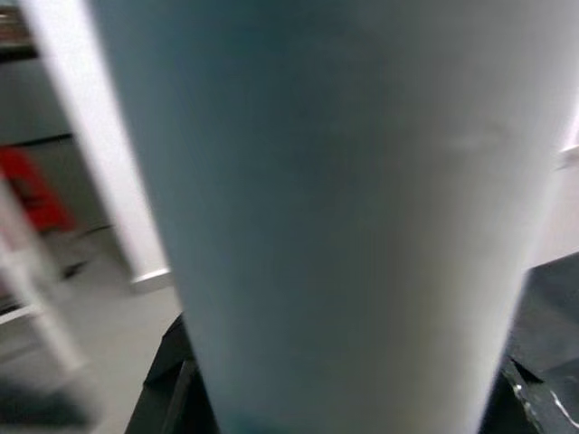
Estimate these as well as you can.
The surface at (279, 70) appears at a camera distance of four centimetres.
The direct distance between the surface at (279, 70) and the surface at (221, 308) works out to three centimetres.
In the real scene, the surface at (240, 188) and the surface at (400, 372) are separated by four centimetres, point to point.
